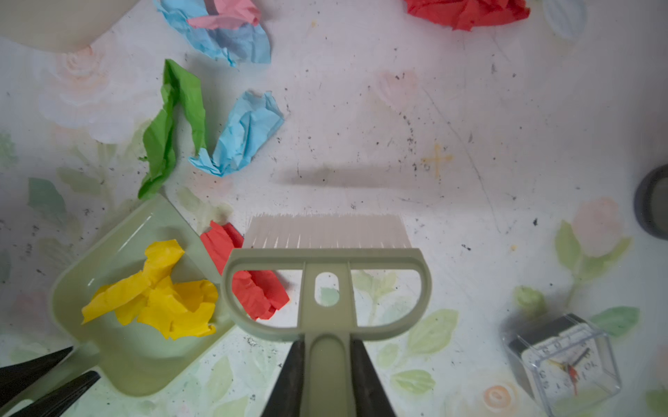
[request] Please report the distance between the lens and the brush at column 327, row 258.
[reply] Approximately 0.105 meters
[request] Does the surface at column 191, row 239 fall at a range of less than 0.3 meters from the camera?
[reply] Yep
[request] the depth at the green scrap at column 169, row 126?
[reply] Approximately 0.194 meters
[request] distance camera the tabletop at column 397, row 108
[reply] Approximately 0.198 meters
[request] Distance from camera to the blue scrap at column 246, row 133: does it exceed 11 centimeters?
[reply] Yep
